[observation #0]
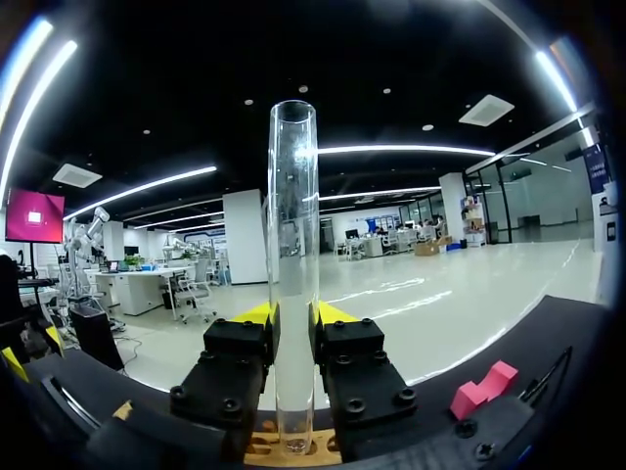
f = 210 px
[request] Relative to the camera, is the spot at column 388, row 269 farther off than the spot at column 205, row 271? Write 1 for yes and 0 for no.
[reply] 1
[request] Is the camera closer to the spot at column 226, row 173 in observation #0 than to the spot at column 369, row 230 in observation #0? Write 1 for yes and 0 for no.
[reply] 1
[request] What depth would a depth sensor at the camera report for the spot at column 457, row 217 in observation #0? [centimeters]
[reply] 482 centimetres
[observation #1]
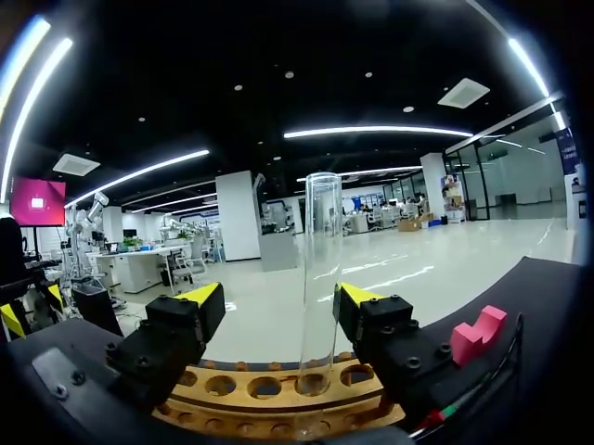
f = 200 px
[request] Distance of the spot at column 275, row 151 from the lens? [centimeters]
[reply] 418 centimetres
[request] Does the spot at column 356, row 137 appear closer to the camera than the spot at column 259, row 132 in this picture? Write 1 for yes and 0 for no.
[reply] 0
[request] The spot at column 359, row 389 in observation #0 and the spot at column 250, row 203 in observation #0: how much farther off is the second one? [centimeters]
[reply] 487 centimetres
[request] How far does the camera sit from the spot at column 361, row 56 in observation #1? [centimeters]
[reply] 169 centimetres
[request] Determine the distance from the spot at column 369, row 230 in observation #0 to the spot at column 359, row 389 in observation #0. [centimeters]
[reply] 625 centimetres
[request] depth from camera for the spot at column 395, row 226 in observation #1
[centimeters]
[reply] 566 centimetres
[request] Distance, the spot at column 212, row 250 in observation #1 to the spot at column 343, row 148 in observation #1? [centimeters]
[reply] 434 centimetres
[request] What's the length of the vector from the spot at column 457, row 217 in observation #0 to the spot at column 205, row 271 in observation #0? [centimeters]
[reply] 644 centimetres
